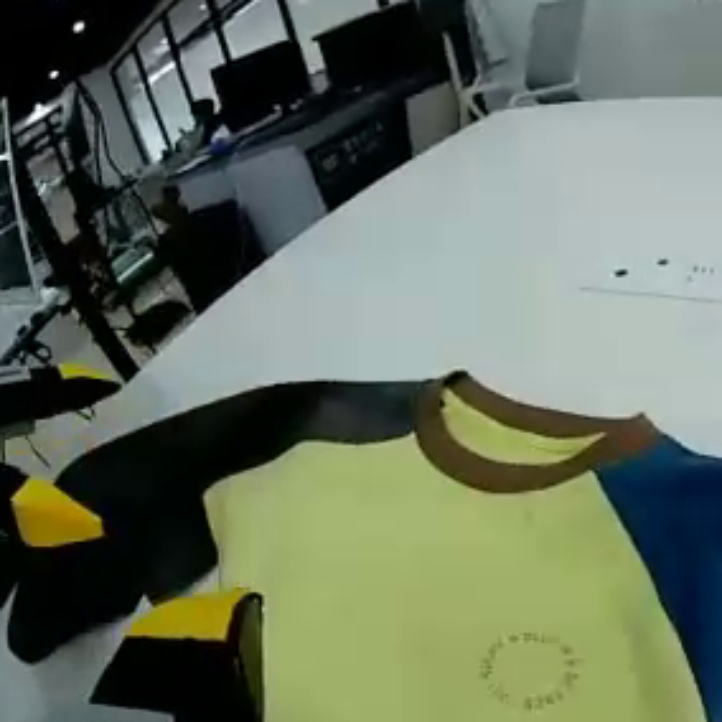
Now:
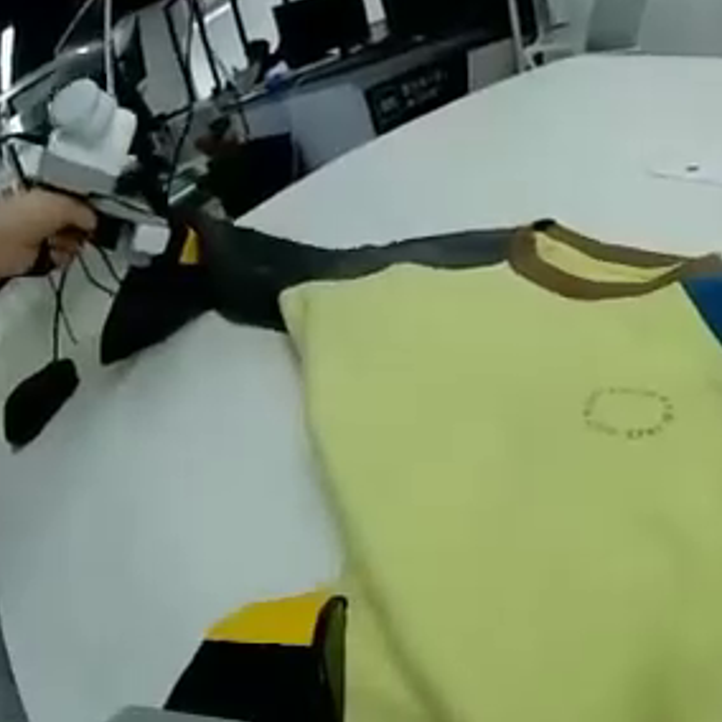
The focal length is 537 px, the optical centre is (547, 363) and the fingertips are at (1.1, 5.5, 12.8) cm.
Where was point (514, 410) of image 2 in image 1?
[419, 658]
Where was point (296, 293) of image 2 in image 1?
[214, 495]
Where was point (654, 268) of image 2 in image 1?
[572, 439]
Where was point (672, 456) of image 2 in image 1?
out of view
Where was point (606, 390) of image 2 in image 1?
[508, 638]
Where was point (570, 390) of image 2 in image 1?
[475, 633]
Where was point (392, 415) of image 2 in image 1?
[306, 664]
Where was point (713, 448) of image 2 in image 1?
[620, 715]
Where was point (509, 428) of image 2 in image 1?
[415, 681]
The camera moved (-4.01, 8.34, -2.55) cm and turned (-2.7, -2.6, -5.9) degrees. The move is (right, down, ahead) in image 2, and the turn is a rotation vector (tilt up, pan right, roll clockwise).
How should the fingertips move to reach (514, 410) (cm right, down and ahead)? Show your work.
In image 1: (419, 658)
Lens distortion: too large to triangulate
Depth ~ 22.6 cm
Right of the camera = (x - centre x) * depth / focal length = (514 - 547) * 22.6 / 537 = -1.4 cm
Down from the camera = (y - centre y) * depth / focal length = (410 - 363) * 22.6 / 537 = 2.0 cm
From the fingertips = (right, down, depth) - fingertips = (-1.4, 2.0, 22.6) - (1.1, 5.5, 12.8) = (-2.5, -3.5, 9.8) cm
Between the fingers? no
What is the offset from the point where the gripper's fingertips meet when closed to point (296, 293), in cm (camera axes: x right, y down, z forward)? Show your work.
In image 1: (214, 495)
Lens distortion: too large to triangulate
Depth ~ 30.2 cm
Right of the camera ~ -15.4 cm
Down from the camera ~ -4.3 cm
From the fingertips = (right, down, depth) - fingertips = (-15.4, -4.3, 30.2) - (1.1, 5.5, 12.8) = (-16.5, -9.8, 17.4) cm
Between the fingers? no
